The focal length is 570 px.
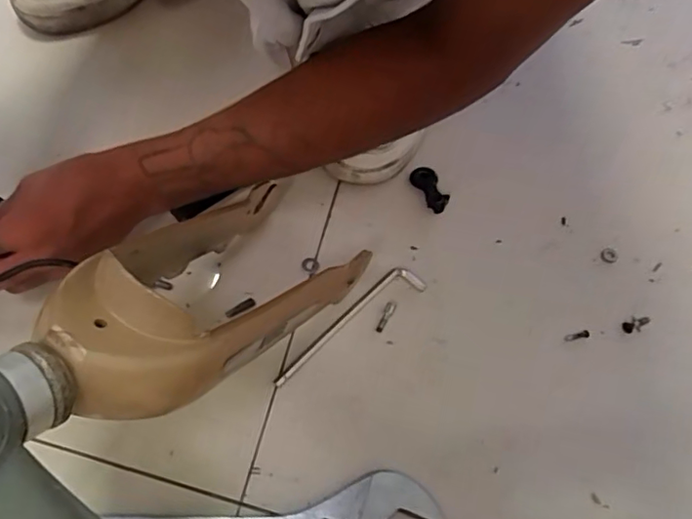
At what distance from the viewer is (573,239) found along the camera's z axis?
481 millimetres

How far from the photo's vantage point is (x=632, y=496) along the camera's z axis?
38.5 centimetres

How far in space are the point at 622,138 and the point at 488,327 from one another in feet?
0.774

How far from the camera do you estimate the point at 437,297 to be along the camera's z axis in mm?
447

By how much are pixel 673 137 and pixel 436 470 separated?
377 mm

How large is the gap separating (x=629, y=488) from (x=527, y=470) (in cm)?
6.3

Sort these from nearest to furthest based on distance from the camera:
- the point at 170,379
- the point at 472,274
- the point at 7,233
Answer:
the point at 170,379, the point at 7,233, the point at 472,274

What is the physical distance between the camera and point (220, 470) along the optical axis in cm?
37.7

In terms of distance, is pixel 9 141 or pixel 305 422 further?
pixel 9 141

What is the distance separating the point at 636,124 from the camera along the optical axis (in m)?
0.548

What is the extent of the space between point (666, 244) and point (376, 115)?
274mm

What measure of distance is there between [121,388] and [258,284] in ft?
0.593

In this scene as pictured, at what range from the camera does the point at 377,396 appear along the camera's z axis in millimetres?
404

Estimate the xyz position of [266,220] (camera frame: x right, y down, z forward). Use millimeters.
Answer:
(-65, -31, 463)

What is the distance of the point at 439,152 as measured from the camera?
1.665 feet

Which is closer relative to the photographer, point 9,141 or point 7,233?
point 7,233

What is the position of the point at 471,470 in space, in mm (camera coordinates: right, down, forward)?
(84, 142, 392)

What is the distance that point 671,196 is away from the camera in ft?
1.667

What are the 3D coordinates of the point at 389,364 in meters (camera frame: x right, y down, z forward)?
(0.031, 0.076, 0.419)

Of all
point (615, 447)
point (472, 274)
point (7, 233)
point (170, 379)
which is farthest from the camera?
point (472, 274)

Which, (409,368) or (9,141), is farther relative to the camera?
(9,141)

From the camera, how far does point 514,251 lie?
0.473m

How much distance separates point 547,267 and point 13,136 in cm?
46.8
